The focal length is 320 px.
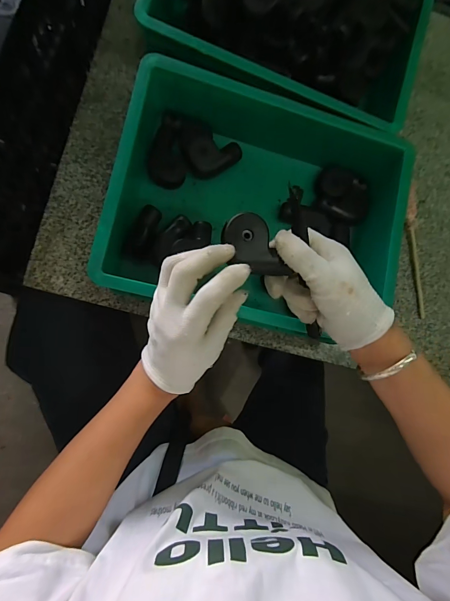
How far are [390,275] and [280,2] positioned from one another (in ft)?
1.075

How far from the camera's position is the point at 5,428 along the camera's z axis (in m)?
1.096

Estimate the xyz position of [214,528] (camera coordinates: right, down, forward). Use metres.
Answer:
(-0.010, 0.214, 0.286)

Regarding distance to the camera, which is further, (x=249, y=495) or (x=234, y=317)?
(x=249, y=495)

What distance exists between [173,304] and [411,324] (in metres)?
0.378

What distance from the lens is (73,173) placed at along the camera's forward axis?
1.342 feet

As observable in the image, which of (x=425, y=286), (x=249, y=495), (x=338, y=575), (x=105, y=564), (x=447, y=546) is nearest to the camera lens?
(x=338, y=575)

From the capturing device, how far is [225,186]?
0.456 m

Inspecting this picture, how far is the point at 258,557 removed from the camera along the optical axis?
0.762 ft

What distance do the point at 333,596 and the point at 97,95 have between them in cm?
57.0

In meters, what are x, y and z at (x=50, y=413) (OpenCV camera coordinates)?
(-0.246, 0.159, 0.435)

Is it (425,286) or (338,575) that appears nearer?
(338,575)

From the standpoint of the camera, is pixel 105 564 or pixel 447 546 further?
pixel 447 546

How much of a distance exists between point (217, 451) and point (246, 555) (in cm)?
19.5

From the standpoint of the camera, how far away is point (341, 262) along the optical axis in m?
0.283

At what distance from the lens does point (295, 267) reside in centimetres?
28.1

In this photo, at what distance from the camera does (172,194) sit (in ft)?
1.423

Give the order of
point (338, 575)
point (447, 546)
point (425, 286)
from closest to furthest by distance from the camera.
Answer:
point (338, 575)
point (447, 546)
point (425, 286)

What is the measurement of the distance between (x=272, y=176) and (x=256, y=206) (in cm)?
4.8

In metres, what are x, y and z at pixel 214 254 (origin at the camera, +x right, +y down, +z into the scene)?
(-0.008, -0.036, 0.260)

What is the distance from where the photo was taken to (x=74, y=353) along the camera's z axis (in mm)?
438

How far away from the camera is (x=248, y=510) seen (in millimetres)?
339

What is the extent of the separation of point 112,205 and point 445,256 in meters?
0.480
